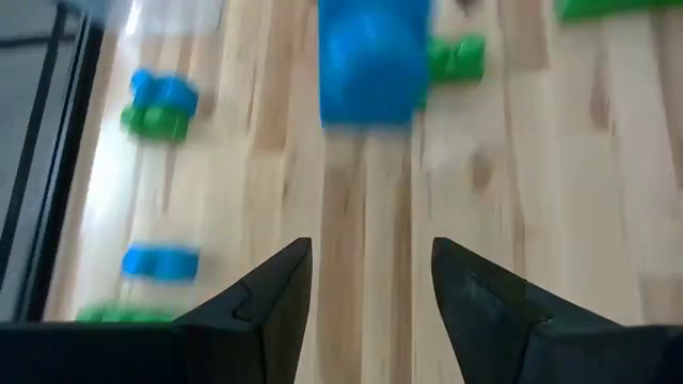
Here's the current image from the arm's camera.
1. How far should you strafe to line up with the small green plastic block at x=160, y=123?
20.8cm to the left
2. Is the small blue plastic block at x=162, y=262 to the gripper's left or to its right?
left
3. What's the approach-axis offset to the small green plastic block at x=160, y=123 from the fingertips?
27.6cm
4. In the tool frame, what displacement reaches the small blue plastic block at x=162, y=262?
18.3cm to the left, 11.7cm down, 18.8cm forward
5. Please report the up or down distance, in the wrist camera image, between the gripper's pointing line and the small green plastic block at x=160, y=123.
0.2cm up
